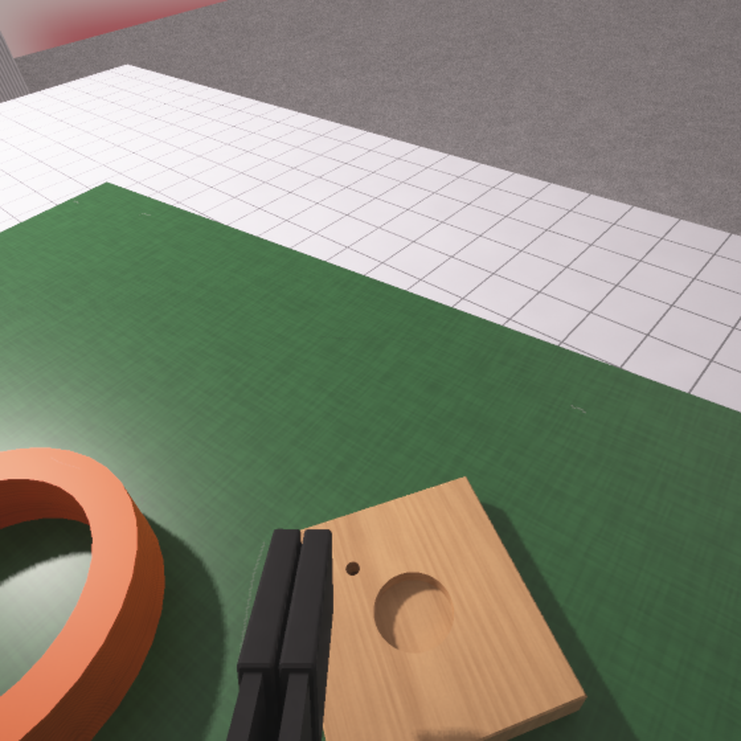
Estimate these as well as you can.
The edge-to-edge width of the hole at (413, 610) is 1 inch.
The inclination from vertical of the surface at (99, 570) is 90 degrees.
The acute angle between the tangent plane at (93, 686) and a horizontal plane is 90 degrees.
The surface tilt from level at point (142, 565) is 90 degrees.
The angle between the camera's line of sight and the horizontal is 44 degrees.
